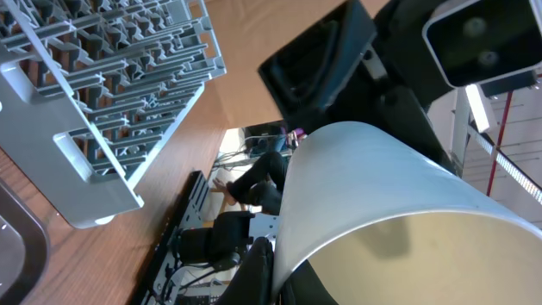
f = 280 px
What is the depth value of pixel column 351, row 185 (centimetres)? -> Looks like 7.9 centimetres.
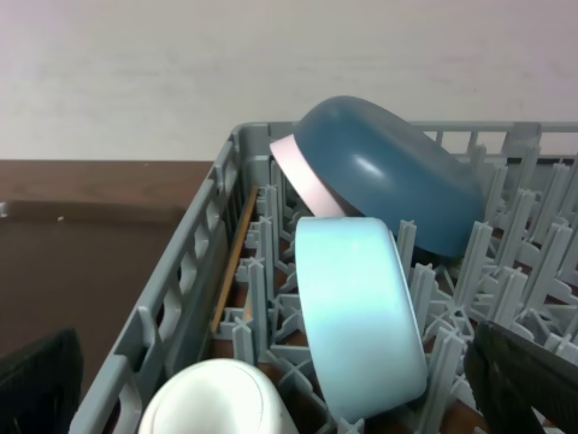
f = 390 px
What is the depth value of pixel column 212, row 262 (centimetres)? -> Looks like 32.9 centimetres.
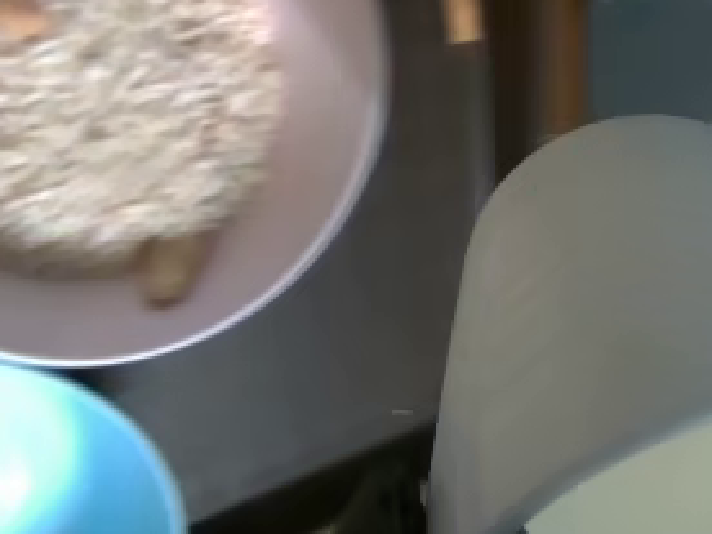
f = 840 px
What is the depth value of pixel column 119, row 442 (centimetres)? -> Looks like 20.3 centimetres.
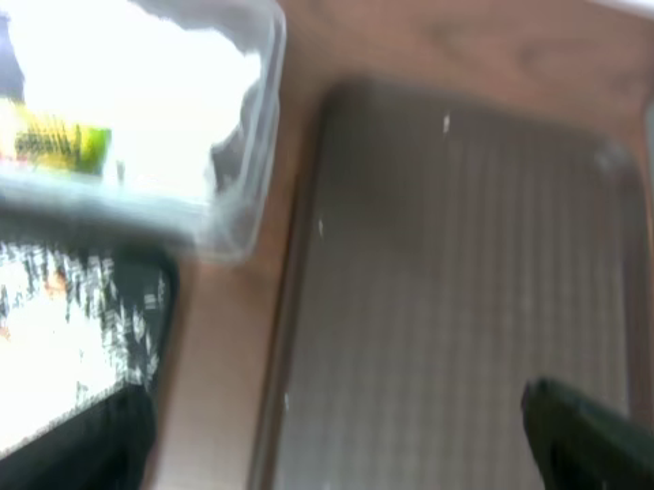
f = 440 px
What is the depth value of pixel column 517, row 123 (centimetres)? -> Looks like 38.9 centimetres.
